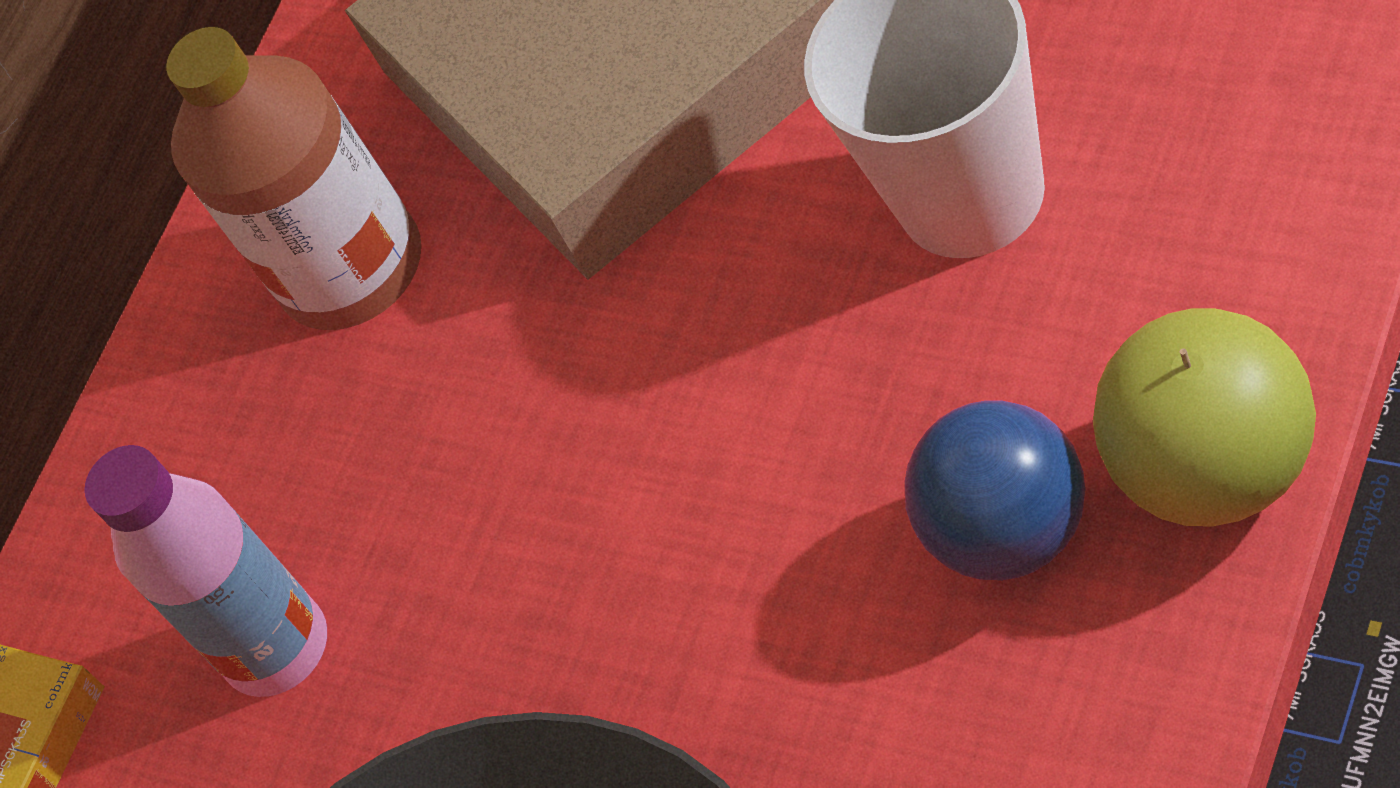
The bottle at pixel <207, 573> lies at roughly 45.4 inches from the camera.
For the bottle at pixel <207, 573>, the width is 1.8 inches.
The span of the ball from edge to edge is 2.6 inches.
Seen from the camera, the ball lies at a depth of 43.6 inches.
